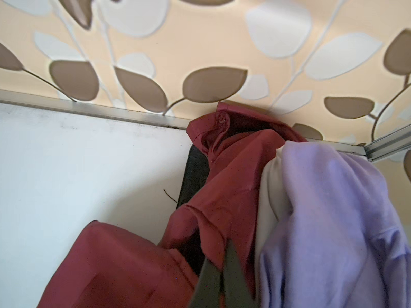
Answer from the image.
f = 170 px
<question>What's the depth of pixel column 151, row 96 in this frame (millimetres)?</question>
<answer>301 millimetres</answer>
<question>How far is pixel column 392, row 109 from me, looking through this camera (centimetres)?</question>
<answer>29.1 centimetres</answer>
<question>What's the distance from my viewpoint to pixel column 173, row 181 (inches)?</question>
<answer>11.4 inches</answer>
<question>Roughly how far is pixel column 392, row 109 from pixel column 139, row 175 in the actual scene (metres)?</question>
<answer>0.464 metres</answer>
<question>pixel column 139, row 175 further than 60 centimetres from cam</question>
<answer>no</answer>
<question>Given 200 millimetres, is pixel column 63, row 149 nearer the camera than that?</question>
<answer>no</answer>
